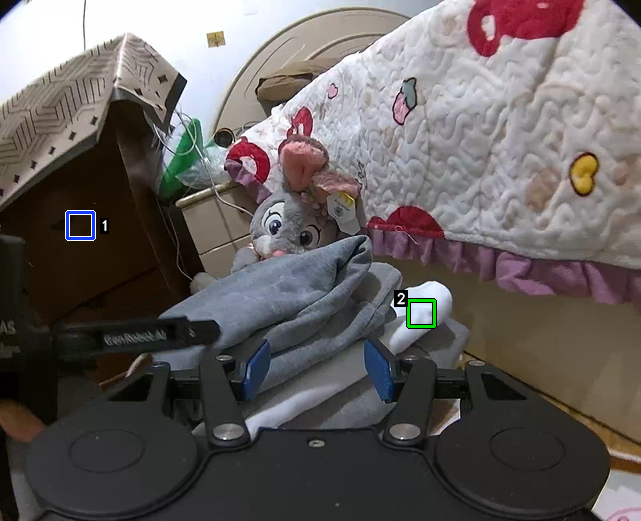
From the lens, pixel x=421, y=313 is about 30.7 centimetres away.
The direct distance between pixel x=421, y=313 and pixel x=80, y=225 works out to 63.7 centimetres.
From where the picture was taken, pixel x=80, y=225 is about 46.3 centimetres away.
